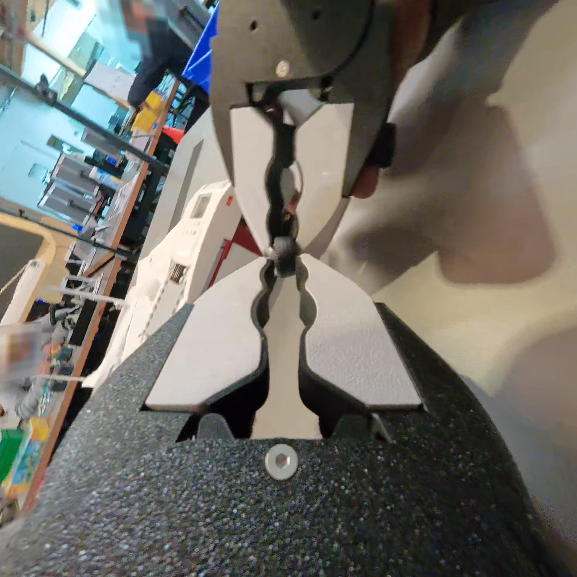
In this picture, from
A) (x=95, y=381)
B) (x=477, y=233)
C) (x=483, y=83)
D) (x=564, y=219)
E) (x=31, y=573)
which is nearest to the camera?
(x=31, y=573)

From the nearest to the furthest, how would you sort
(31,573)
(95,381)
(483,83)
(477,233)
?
(31,573)
(477,233)
(483,83)
(95,381)

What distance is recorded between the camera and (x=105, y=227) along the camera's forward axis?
1.783 metres

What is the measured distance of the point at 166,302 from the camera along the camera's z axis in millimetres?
225

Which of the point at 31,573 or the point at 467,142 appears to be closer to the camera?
the point at 31,573

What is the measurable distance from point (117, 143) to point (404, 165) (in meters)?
0.773

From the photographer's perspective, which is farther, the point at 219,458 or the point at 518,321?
the point at 518,321

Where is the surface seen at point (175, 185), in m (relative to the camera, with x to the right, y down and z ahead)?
(-0.267, -0.244, 0.616)

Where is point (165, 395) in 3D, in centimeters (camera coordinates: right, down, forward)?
(-3.0, 2.6, 6.5)

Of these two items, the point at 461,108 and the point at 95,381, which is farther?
the point at 95,381

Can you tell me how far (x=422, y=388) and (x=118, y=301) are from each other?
1.858 ft

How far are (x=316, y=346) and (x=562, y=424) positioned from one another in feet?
0.355

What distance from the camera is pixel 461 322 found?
14.1 cm

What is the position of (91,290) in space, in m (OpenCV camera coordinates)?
(-1.246, 0.010, 1.665)

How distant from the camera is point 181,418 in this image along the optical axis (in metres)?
0.061

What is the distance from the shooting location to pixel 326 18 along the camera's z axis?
4.13 inches

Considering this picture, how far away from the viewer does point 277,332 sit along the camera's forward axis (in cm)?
23.0

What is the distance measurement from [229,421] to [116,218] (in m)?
2.100

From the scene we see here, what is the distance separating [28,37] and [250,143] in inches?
299.56

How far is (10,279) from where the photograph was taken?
419mm

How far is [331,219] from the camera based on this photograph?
140 millimetres

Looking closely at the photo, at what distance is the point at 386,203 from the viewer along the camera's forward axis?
0.197 metres

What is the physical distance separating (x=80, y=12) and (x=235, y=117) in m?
7.799
